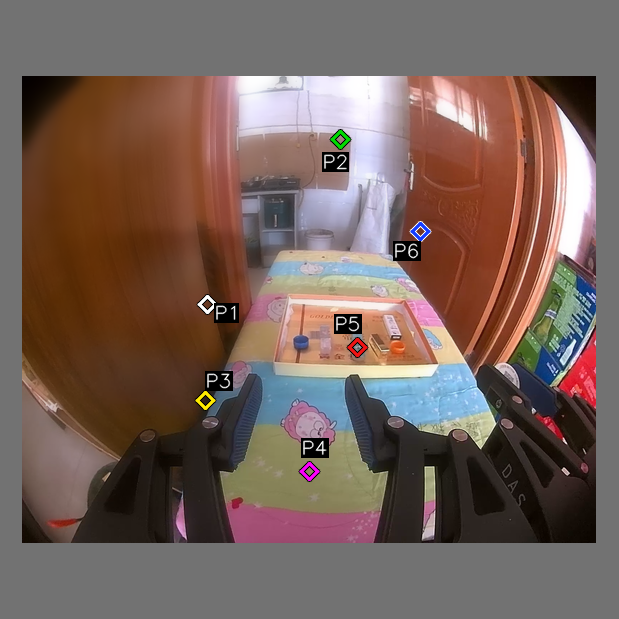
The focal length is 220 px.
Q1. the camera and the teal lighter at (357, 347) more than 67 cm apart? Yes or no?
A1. no

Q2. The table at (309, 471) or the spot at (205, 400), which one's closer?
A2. the table at (309, 471)

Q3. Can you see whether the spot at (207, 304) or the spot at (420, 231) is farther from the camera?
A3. the spot at (420, 231)

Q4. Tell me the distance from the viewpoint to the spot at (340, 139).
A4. 170.2 cm

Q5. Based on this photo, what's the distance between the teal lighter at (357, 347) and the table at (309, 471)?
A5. 23.8 cm

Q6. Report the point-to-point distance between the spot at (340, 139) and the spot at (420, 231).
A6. 156.7 cm

